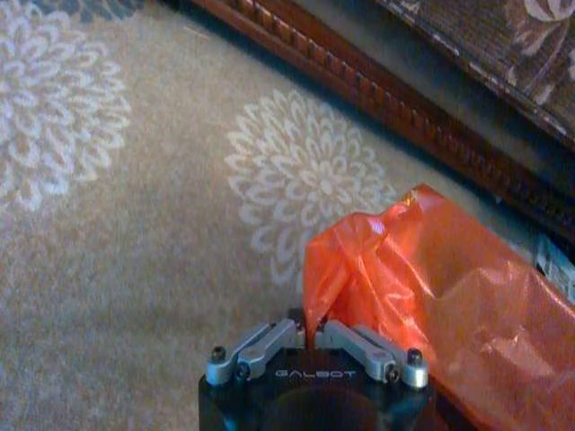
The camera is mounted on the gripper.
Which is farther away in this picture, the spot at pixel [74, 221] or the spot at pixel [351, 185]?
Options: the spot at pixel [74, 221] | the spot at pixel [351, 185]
the spot at pixel [351, 185]
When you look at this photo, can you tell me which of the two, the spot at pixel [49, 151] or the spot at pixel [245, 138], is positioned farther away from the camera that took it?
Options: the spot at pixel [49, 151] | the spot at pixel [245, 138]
the spot at pixel [245, 138]
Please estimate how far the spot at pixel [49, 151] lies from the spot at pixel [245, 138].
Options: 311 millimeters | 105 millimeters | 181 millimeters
311 millimeters
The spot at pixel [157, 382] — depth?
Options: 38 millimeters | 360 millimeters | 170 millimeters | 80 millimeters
360 millimeters
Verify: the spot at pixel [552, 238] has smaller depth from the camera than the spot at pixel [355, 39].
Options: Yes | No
No
